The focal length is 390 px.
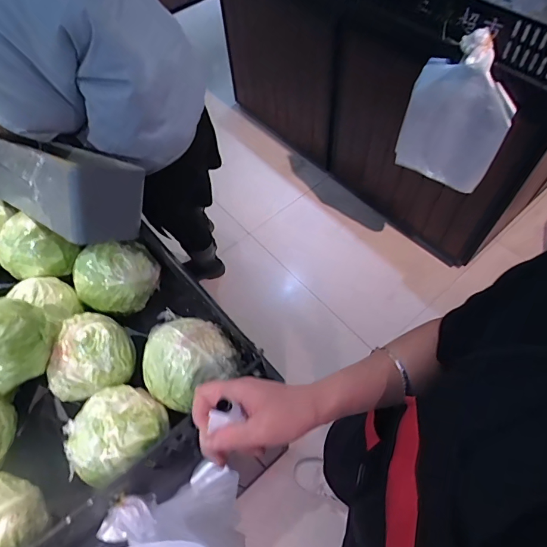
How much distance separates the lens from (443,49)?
44.04 inches

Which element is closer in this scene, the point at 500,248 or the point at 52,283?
the point at 52,283

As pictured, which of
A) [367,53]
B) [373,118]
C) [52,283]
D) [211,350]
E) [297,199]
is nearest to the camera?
[211,350]

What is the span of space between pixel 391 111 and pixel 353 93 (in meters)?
0.163

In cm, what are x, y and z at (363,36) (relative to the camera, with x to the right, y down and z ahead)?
(24.9, -65.7, 109.4)

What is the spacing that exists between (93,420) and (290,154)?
67.77 inches

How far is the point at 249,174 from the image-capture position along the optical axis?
6.421ft

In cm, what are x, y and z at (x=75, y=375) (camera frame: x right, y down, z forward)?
(-30.6, 15.7, 61.0)

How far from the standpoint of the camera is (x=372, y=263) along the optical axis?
1.726 m

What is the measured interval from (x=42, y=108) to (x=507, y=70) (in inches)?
43.72

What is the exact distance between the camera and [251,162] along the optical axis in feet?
6.500

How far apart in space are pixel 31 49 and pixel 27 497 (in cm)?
73.0

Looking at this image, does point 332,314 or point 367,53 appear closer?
point 367,53

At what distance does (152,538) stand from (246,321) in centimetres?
109.9

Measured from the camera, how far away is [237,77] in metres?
1.998

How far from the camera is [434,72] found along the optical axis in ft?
3.770

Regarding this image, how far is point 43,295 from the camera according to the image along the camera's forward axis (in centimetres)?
68.3

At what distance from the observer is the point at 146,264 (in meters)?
0.726

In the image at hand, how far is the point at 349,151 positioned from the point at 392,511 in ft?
5.291

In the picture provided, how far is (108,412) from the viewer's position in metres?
0.559

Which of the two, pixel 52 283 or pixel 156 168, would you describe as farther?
pixel 156 168

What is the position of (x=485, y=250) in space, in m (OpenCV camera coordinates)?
(0.923, -0.100, 1.714)

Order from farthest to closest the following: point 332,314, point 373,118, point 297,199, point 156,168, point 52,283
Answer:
point 297,199
point 332,314
point 373,118
point 156,168
point 52,283
